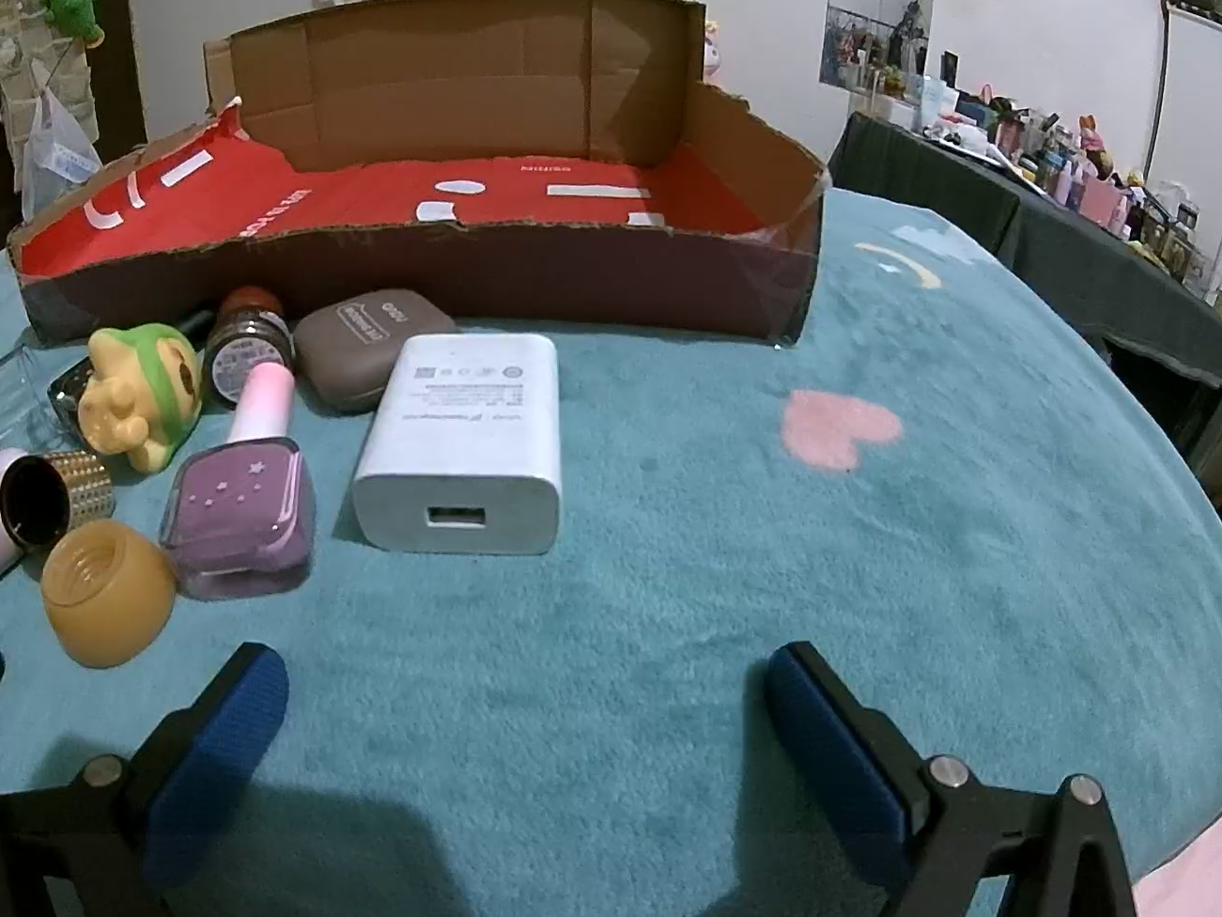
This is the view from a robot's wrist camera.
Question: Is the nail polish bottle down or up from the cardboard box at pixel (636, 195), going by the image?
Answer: down

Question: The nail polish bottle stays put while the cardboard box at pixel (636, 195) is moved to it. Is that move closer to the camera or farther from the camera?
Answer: closer

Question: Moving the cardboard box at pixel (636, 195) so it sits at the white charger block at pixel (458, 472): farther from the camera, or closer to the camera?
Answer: closer

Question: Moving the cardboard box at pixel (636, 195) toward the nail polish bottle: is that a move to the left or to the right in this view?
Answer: left

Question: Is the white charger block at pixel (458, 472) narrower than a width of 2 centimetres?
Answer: no

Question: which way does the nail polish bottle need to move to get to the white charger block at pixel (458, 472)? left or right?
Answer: right

